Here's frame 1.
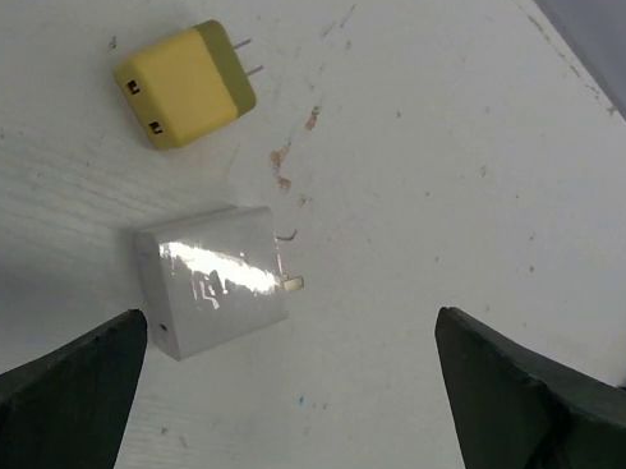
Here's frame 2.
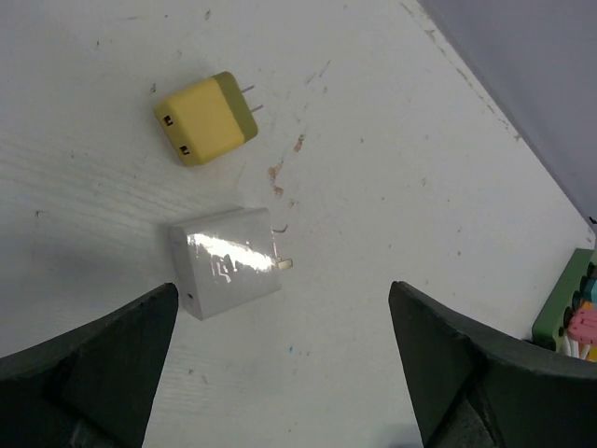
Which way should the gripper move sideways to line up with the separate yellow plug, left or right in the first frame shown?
left
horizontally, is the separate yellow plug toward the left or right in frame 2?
left
